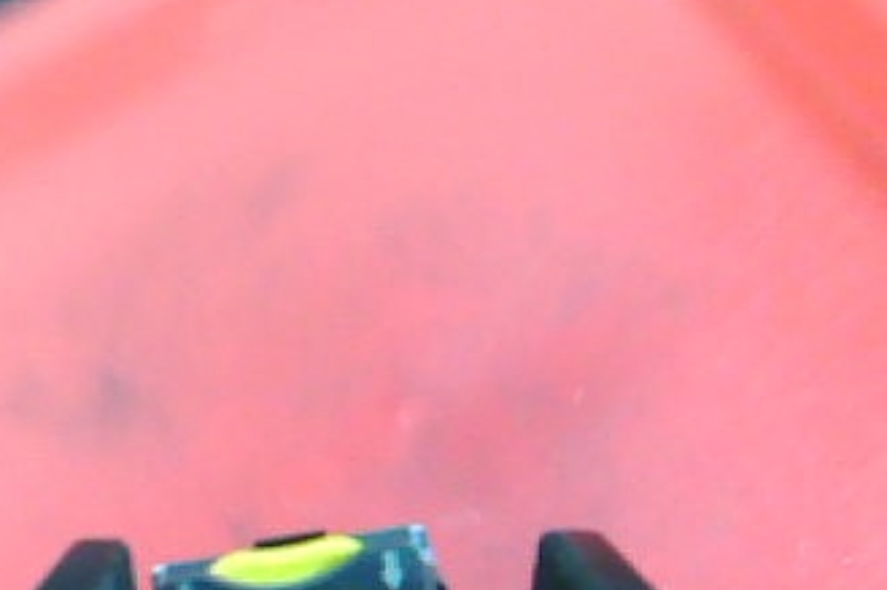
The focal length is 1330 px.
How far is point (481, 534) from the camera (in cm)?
30.9
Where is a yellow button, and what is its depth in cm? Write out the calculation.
Location: (297, 561)
Edge pixels: (214, 577), (360, 551)
Span in the image = √((360 − 214)² + (577 − 551)²) = 148 px
Actual span ≈ 1.3 cm
Depth = focal length × actual span ÷ span in the image = 1330 × 1.3 ÷ 148 = 11.7 cm
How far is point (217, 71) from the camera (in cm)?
35.1
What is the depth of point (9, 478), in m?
0.31
